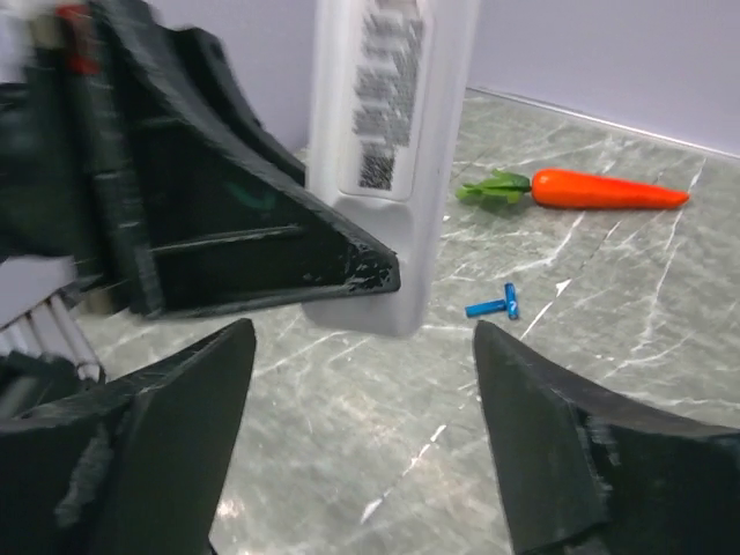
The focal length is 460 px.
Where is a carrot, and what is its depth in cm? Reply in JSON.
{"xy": [553, 187], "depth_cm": 55.4}
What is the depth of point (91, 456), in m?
0.07
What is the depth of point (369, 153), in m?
0.15
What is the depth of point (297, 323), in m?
0.54
